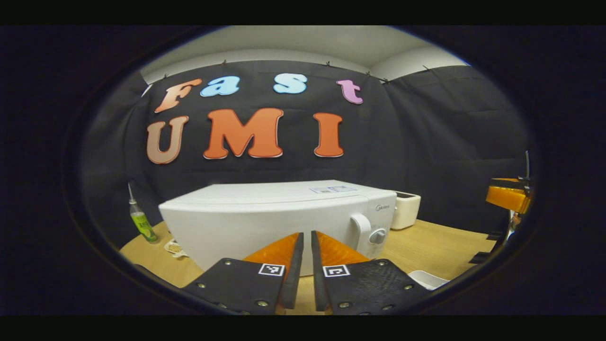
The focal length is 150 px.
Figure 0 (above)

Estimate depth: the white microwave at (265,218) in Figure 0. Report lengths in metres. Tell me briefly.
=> 0.188 meters or so.
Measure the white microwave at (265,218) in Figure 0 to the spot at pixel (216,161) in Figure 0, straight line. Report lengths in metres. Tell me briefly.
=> Around 0.565 meters, point to point.
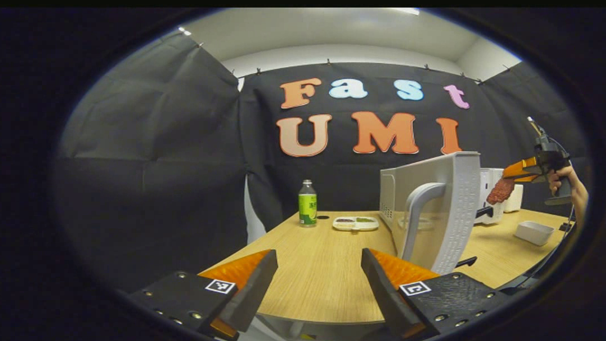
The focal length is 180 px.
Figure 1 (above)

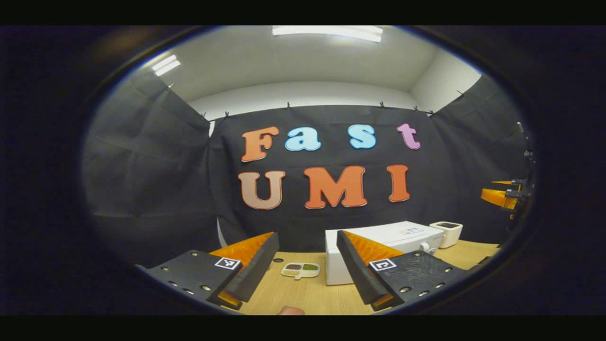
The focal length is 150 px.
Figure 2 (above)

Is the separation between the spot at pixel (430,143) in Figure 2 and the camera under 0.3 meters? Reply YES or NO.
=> NO
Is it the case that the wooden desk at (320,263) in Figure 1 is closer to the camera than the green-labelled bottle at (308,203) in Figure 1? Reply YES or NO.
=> YES
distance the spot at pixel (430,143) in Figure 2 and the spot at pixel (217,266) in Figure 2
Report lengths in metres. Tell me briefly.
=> Around 1.080 meters.
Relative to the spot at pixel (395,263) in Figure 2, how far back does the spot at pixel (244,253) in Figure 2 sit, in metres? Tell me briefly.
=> It's 0.030 meters deeper.
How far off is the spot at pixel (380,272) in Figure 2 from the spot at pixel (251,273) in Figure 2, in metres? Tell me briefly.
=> Around 0.077 meters.
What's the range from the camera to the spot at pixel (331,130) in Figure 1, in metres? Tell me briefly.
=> Roughly 0.985 meters from the viewpoint.
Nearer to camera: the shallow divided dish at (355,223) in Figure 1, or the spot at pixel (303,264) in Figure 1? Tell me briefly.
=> Pretty sure it's the spot at pixel (303,264) in Figure 1.
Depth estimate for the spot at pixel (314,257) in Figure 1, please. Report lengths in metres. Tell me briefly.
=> 0.353 meters or so.
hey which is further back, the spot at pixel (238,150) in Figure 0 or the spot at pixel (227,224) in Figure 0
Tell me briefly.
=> Looks like the spot at pixel (238,150) in Figure 0.
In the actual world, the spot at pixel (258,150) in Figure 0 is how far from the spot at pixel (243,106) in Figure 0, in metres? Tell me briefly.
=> Best guess: 0.274 meters.
